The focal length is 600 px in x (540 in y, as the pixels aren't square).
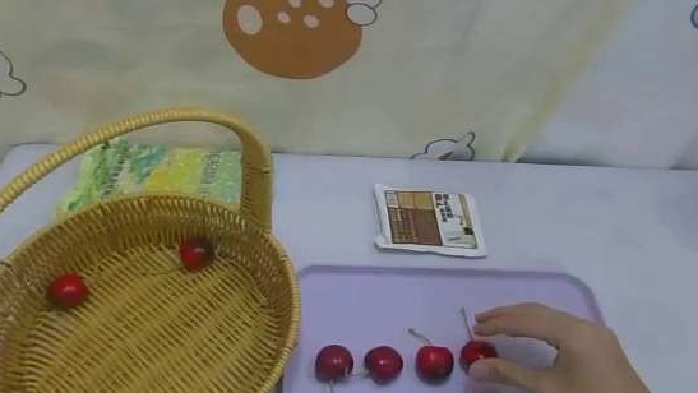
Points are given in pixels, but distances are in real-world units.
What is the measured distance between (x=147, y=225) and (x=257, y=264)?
0.380 ft

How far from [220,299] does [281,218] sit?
12.9 cm

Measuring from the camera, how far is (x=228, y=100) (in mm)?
623

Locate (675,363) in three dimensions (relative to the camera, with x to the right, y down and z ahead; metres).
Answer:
(0.302, 0.170, 0.590)

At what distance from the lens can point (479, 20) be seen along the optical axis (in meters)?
0.554

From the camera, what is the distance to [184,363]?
0.536 metres

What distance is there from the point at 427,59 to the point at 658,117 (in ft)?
0.988

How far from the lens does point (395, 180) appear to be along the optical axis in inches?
27.70

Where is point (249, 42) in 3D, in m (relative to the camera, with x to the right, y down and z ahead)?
(-0.096, -0.165, 0.555)

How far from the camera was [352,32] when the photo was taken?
20.96 inches

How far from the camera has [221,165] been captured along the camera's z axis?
0.656 m

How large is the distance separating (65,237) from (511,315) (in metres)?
0.395

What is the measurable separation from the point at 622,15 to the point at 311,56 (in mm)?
303

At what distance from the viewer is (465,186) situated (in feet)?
2.301

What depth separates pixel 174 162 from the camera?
65.7 cm

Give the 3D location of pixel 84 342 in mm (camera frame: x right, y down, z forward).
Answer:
(-234, 142, 538)

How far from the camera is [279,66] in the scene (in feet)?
1.892

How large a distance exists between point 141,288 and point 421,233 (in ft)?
0.945
